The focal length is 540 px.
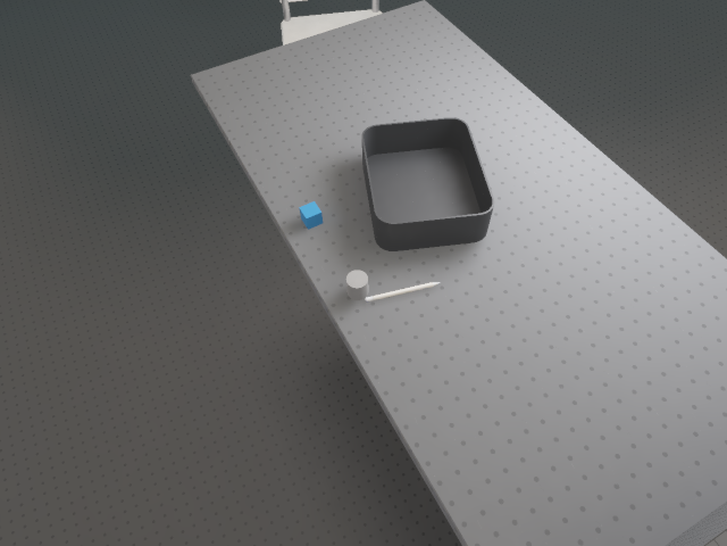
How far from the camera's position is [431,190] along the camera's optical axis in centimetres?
118.5

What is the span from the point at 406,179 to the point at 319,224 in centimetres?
22.6

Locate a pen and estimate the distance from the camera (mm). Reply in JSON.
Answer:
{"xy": [401, 291], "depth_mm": 1030}

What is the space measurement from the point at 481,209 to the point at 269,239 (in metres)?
1.241

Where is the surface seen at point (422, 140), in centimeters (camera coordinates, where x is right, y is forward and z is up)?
(13.4, 123.6, 30.3)

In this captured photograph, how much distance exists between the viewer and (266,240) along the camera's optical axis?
220.6cm

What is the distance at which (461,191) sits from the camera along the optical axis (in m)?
1.181

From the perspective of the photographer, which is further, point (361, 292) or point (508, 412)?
point (361, 292)

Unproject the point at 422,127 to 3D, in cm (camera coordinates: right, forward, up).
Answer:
(13.1, 120.6, 32.4)

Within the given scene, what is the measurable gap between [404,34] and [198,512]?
152.6cm

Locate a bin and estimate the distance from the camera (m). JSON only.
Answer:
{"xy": [425, 184], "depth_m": 1.195}

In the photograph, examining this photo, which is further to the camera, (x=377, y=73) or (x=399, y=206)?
(x=377, y=73)

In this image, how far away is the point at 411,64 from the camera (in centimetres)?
145.6

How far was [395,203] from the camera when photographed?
45.92 inches

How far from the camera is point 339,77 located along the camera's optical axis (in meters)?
1.429

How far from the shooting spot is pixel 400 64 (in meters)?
1.457

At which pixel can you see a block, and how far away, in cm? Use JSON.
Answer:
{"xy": [310, 215], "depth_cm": 110.9}

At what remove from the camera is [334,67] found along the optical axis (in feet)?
4.774

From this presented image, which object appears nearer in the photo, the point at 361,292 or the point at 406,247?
the point at 361,292

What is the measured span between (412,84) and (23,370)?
5.384ft

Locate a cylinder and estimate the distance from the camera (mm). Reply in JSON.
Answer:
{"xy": [357, 284], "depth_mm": 1000}
